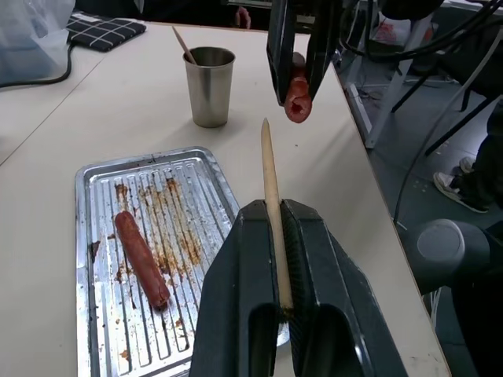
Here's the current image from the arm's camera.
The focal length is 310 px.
Suppose a robot drags the sausage a little to the right. Relative to the image, is that toward the centre or away from the centre?
toward the centre
If a portrait-mode effect kept the foreground crisp and blurred the background, which of the cup or the sausage would end up sharper?
the sausage
With the gripper at the image centre, which of its sides is more likely to bump the sausage, right or left?
left
